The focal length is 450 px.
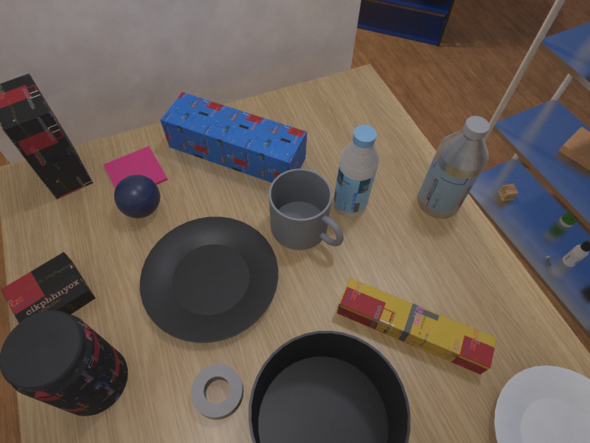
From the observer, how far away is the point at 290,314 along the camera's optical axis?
0.62 meters

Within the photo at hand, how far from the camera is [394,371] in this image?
0.49 meters

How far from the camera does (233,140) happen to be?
0.70 meters

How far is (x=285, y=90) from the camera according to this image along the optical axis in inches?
33.63

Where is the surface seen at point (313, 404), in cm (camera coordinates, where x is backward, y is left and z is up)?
(-55.5, -2.3, -22.8)

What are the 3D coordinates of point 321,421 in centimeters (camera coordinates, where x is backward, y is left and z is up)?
(-54.5, -3.2, -24.5)

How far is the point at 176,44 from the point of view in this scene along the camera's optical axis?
793 mm

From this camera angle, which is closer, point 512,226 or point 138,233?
point 138,233

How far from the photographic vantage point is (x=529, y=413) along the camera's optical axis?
1.816 feet

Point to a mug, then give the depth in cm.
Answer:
[302,203], 71.3 cm

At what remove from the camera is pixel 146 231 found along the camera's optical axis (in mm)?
686

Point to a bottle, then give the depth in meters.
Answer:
(356, 173), 0.609 meters

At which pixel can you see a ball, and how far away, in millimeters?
(136, 196), 648 millimeters

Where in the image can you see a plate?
(209, 279)

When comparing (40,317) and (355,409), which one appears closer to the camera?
(40,317)

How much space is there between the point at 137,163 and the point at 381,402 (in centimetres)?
53.0

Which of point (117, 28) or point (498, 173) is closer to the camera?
point (117, 28)

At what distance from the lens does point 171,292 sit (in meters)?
0.63

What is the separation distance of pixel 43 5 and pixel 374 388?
0.72 metres

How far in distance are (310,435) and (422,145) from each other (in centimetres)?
50.8

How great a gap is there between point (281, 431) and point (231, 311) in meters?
0.17
